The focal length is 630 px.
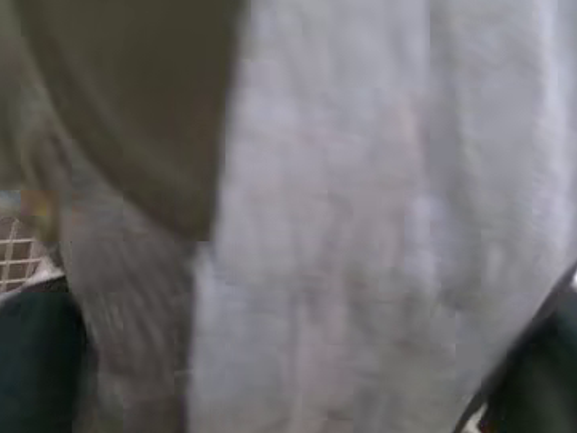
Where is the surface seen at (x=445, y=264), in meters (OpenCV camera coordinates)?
(0.015, 0.005, 0.064)

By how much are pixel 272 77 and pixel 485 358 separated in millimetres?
40

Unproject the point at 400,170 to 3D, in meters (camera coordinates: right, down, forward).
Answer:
(0.010, -0.004, 0.061)

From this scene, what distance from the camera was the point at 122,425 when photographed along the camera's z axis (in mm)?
72

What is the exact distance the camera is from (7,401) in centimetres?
6.2

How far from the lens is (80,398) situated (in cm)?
7.1

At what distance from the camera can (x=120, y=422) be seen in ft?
0.235

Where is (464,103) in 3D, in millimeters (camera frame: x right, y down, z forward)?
(16, -11, 61)

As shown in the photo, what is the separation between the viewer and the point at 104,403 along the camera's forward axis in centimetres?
7.2

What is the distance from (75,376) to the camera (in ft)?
0.233

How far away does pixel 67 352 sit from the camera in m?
0.071

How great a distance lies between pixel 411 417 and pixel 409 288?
2.0 cm

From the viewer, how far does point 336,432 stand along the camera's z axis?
0.073 m

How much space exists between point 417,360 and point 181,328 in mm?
27

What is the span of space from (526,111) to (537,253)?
0.015 m

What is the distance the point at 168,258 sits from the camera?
61 mm

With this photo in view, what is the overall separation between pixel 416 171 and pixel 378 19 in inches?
0.59

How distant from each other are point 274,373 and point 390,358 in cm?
1.3
